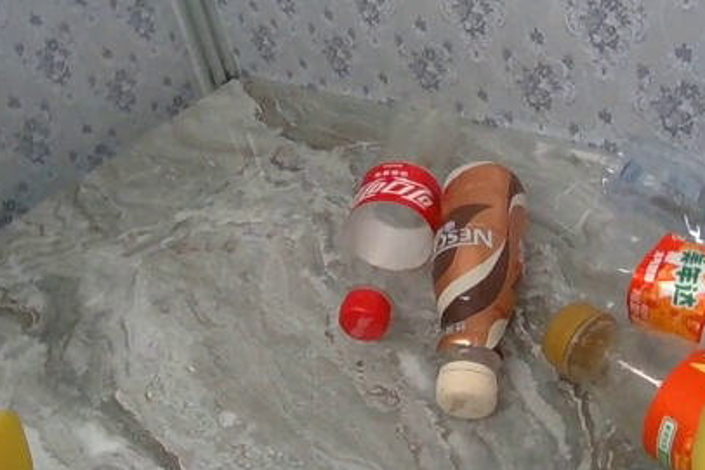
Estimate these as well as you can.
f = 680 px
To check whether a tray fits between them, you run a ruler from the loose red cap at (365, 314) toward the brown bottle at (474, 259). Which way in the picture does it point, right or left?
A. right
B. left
A
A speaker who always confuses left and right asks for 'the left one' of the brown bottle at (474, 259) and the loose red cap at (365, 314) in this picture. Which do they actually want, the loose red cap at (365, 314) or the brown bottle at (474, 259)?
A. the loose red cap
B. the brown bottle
B
